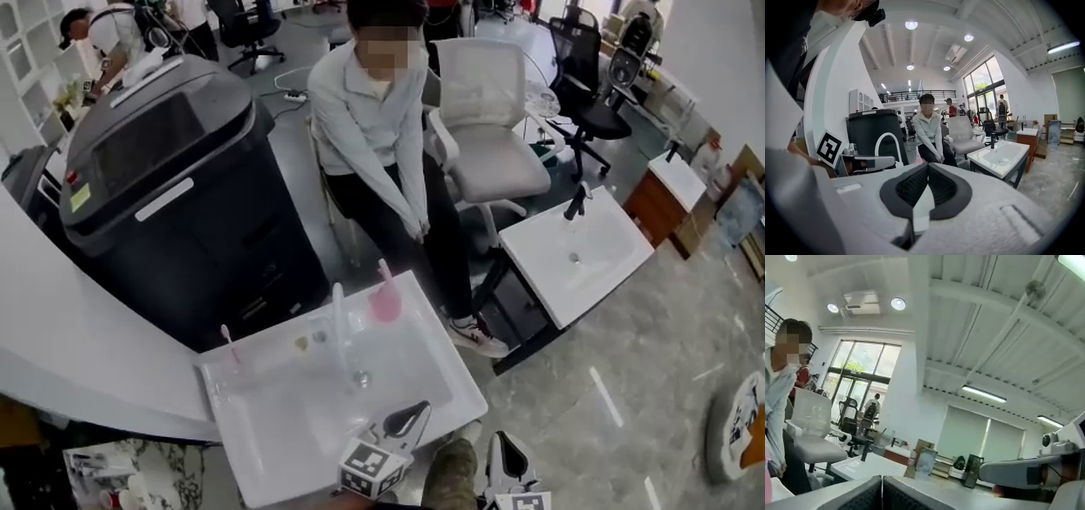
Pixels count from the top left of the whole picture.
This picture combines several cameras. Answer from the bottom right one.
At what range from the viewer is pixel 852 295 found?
4.657 metres

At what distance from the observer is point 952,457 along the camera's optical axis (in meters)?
4.390

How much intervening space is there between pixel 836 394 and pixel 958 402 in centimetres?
522.3

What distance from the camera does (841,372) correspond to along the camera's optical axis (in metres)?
5.400

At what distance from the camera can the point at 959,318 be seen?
2089 millimetres

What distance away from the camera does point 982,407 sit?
5.156 m

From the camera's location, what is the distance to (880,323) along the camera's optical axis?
5.587 m

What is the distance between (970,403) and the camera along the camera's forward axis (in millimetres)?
5165

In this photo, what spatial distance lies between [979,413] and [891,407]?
334.0cm

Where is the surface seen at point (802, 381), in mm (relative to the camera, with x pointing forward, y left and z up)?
(1624, 2012, 130)

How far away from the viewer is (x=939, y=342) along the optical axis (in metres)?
2.727

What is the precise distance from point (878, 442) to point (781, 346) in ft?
13.529

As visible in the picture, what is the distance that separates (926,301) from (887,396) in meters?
3.857

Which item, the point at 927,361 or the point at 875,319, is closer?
the point at 927,361

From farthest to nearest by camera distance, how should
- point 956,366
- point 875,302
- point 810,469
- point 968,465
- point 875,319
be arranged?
point 875,319, point 875,302, point 968,465, point 956,366, point 810,469

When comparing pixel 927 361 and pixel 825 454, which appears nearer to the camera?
pixel 825 454

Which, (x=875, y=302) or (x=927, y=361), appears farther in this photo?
(x=875, y=302)

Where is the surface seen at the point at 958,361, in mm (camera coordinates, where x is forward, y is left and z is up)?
(3156, -756, 485)

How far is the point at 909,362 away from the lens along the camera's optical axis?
551.0 centimetres

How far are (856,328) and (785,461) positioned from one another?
6296 millimetres

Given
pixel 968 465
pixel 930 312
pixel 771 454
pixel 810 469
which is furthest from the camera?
pixel 968 465

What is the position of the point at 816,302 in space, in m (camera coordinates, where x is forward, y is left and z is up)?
(4.607, 4.570, 4.199)

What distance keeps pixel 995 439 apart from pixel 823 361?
8.370 meters
